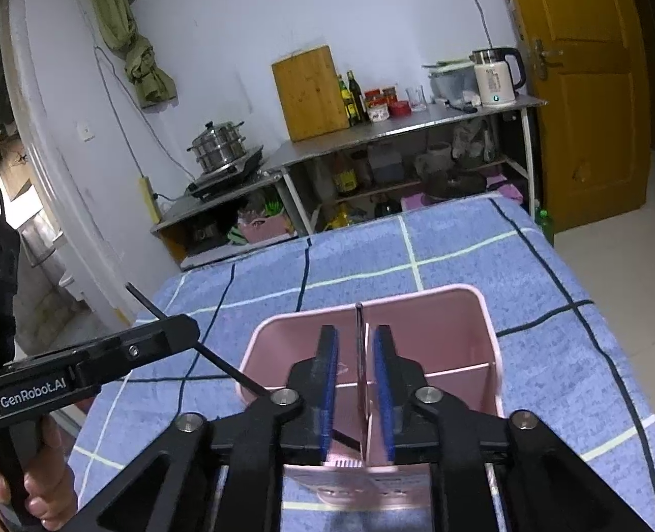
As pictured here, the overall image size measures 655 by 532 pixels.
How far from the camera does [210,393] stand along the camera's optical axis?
35.8cm

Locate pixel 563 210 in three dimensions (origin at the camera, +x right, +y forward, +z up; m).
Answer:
(1.164, 1.212, 0.270)

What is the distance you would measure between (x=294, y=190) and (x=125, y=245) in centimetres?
80.8

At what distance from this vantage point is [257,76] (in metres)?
1.36

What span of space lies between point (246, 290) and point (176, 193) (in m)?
1.31

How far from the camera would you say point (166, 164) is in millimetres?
1498

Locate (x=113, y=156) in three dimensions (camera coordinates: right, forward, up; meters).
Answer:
(-1.009, 1.145, 0.493)

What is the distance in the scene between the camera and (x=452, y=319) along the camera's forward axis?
182 mm

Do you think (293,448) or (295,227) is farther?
(295,227)

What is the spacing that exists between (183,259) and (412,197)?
3.918 feet

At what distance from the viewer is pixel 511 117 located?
1.15 m

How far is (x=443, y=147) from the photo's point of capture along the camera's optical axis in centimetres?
137.3

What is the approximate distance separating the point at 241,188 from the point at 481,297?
1181 mm

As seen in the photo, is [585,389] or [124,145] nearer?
[585,389]

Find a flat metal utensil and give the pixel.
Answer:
[361, 374]

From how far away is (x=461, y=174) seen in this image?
125.8 centimetres

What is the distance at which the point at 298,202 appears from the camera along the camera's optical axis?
127.9 centimetres
